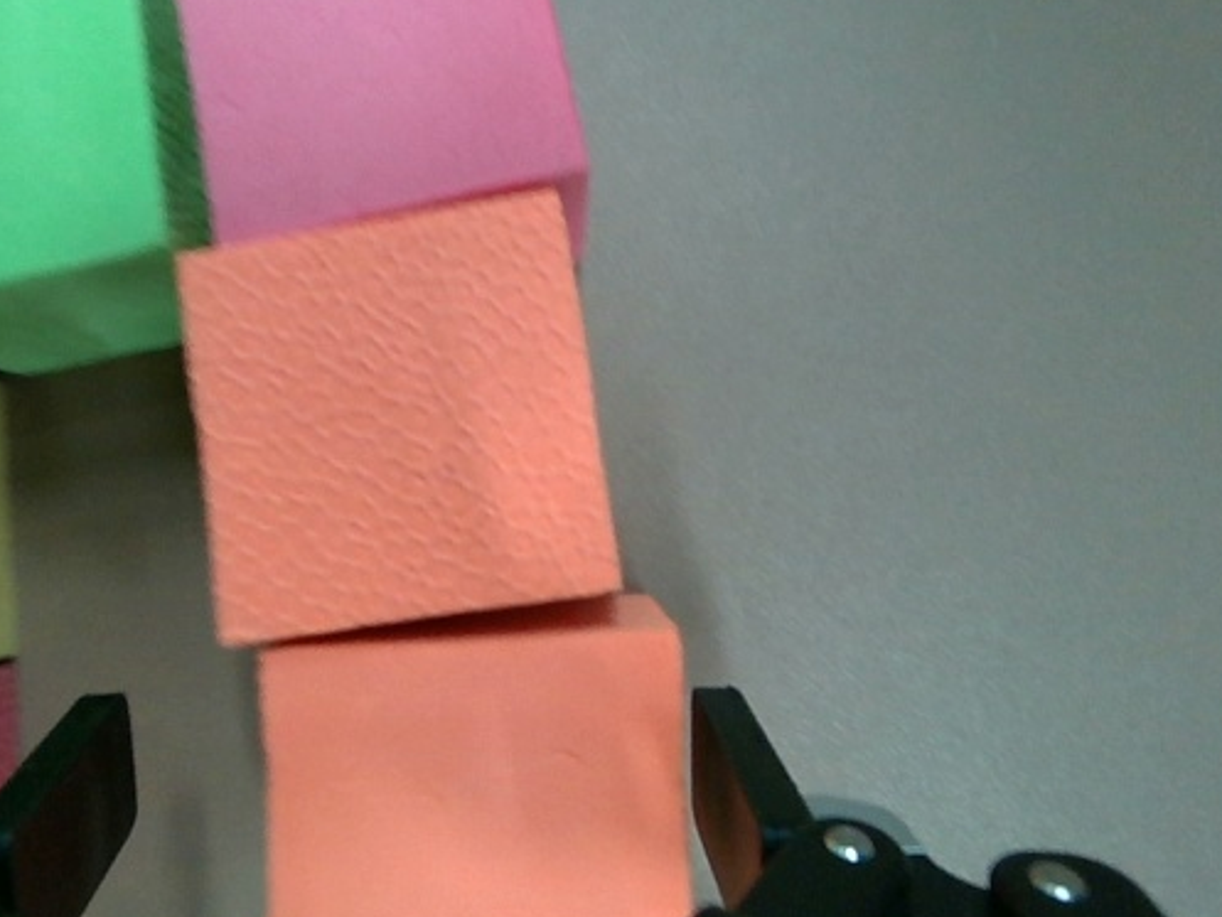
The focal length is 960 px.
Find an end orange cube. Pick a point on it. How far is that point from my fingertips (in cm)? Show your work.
Where the fingertips would meet: at (415, 709), depth ~ 16.4 cm
End orange cube: at (473, 778), depth ~ 12.7 cm
Ahead = object depth - fingertip depth = 12.7 - 16.4 = -3.7 cm
Right of the fingertips ~ 1.0 cm
Down from the fingertips ~ -0.4 cm
Total distance = sqrt(ahead**2 + right**2 + down**2) = sqrt((-3.7)**2 + 1.0**2 + (-0.4)**2) = 3.9 cm
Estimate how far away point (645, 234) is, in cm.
20.0
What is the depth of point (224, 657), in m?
0.196
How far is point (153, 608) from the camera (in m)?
0.198
